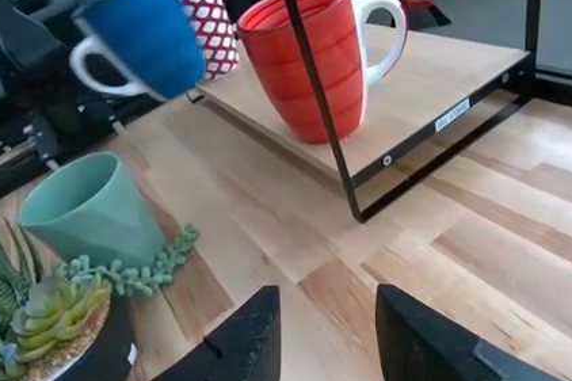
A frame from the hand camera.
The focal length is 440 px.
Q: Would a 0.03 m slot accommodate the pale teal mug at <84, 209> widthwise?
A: No.
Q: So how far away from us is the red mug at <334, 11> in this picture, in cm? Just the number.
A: 28.7
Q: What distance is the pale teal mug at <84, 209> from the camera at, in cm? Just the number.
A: 31.6
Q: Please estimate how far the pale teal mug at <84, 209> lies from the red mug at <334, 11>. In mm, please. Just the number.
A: 220
